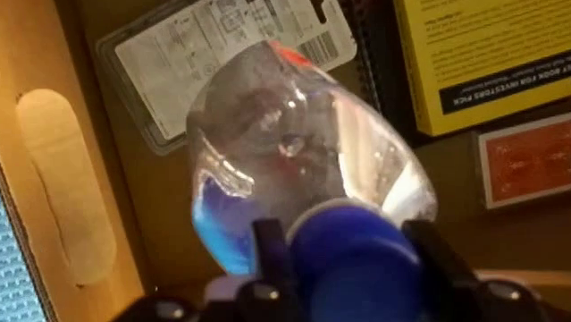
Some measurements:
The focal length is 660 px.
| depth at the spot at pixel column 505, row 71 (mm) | 504 |
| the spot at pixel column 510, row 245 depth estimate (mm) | 518 |
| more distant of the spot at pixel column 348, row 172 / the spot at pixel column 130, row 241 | spot at pixel column 130, row 241 |
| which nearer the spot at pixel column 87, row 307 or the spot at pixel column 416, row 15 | spot at pixel column 87, row 307 |
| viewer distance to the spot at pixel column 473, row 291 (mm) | 133 |
